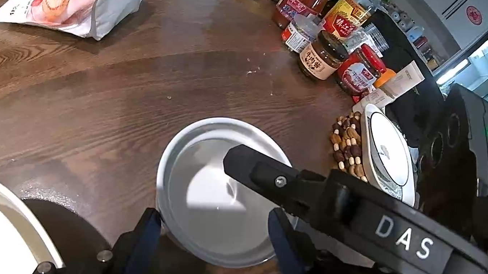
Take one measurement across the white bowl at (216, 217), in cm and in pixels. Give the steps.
Real size: about 8.0 cm
Edges: (206, 261), (233, 119)
Size in pixels = sqrt((233 - 206)^2 + (261 - 119)^2) = 145 px
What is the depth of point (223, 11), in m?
0.293
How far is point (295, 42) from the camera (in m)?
0.295
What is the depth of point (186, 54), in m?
0.223
